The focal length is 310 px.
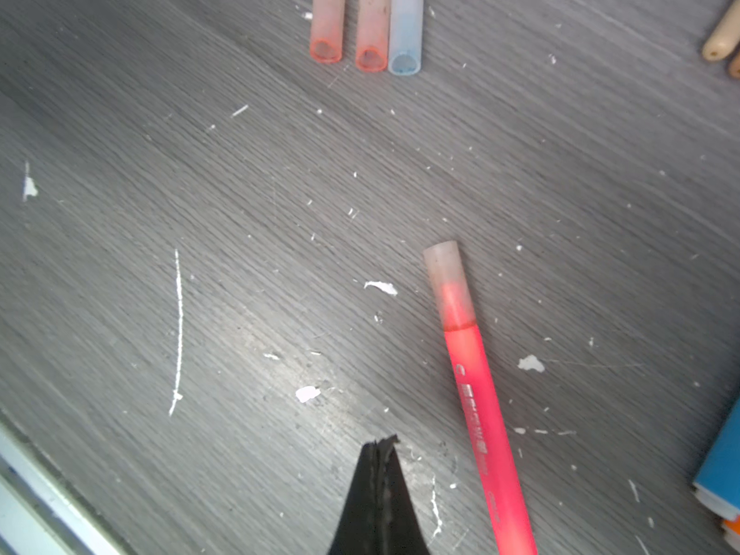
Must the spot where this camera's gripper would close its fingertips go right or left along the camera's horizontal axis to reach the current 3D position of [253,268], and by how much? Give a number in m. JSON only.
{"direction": "left", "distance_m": 0.061}

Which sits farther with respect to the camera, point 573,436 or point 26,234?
point 26,234

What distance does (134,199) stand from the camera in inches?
6.77

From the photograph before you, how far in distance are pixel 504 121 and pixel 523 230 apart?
49 millimetres

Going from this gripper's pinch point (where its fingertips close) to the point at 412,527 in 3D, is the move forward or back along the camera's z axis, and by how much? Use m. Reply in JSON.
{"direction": "back", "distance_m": 0.031}

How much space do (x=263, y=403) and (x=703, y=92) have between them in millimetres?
243

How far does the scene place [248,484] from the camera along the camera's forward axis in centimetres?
15.5

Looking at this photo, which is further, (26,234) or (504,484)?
(26,234)

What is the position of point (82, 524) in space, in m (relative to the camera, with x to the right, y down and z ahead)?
(-0.150, 0.121, 0.166)

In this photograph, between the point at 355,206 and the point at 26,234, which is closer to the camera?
the point at 355,206

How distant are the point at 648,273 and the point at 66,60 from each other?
32.0 centimetres

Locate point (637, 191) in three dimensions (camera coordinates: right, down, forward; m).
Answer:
(0.120, -0.036, 0.136)

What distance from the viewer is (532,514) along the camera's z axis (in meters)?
0.14

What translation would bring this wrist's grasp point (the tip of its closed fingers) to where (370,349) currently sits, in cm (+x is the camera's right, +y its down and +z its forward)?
(-0.2, -1.9, 5.6)

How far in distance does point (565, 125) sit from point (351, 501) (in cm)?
16.4

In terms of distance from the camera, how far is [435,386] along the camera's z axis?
144mm

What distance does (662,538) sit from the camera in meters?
0.13

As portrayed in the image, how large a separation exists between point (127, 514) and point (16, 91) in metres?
0.23

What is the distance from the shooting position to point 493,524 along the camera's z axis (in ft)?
0.43

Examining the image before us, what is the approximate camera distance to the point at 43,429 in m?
0.17

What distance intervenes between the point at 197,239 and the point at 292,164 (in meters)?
0.06

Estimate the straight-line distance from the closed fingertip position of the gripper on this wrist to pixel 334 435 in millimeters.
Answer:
62

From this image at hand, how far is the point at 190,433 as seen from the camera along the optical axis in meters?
0.16

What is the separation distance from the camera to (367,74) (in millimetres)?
156

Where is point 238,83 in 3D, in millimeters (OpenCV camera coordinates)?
(-69, -95, 166)
